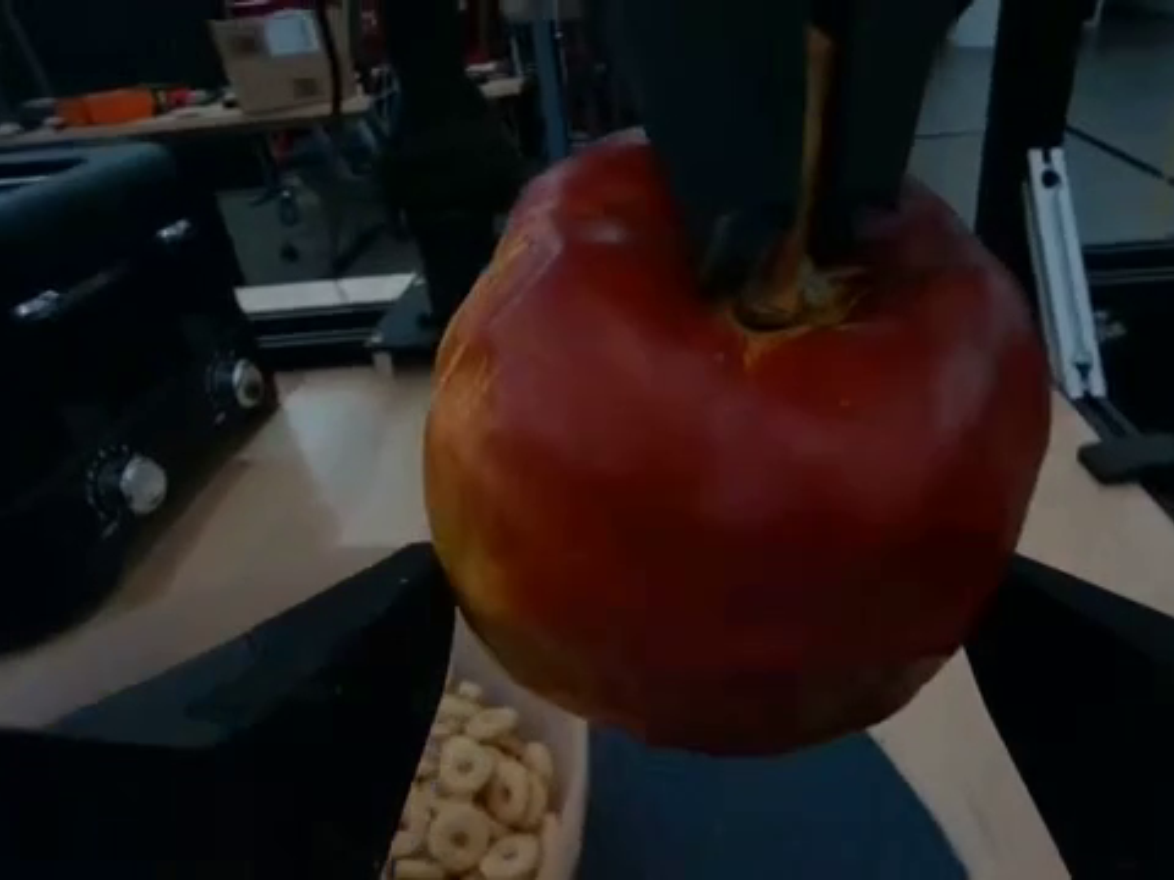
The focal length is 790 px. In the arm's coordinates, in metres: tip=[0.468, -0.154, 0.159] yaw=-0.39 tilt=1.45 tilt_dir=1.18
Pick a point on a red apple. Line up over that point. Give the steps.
Red apple: at (737, 441)
Going straight down, the gripper lands: below the picture
Offset right in the picture ≈ -0.001 m
Offset up in the picture ≈ -0.027 m (as if seen from straight overhead; perspective puts the point's pixel above the landing spot)
Picture right, in the arm's axes = (cos(yaw), sin(yaw)) = (cos(-0.39), sin(-0.39)) = (0.925, -0.380)
Picture up, in the arm's axes = (-sin(yaw), cos(yaw)) = (0.380, 0.925)
Move = offset right × picture right + offset up × picture up = -0.001 × (0.925, -0.380) + (-0.027) × (0.380, 0.925) = (-0.011, -0.025) m
New position = tip + move = (0.468, -0.154) + (-0.011, -0.025) = (0.457, -0.179) m
Length of the move = √((-0.011)² + (-0.025)²) = 0.027 m
Already lined up (within 0.02 m)? 0.027 ≥ 0.02, so no
